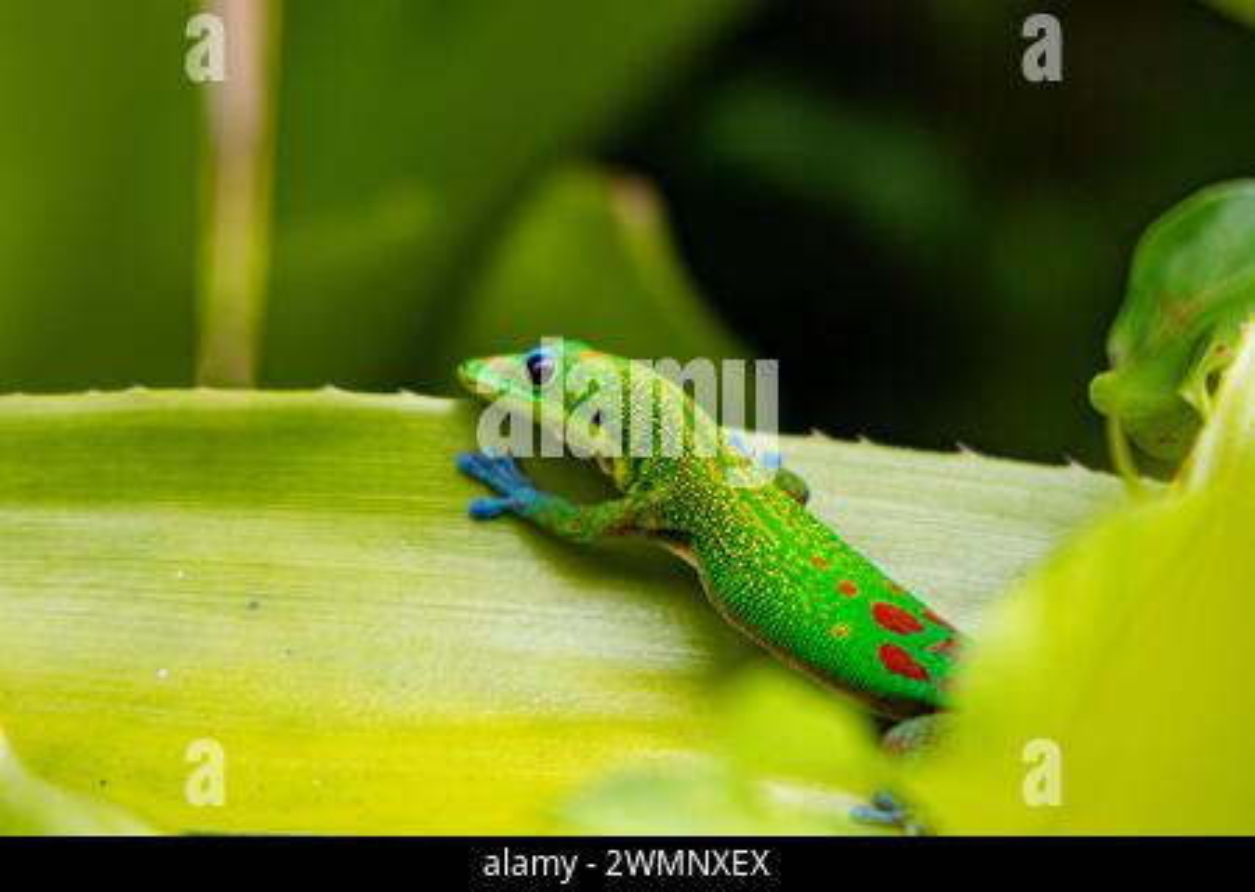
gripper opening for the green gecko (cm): 1.1
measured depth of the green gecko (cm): 20.1
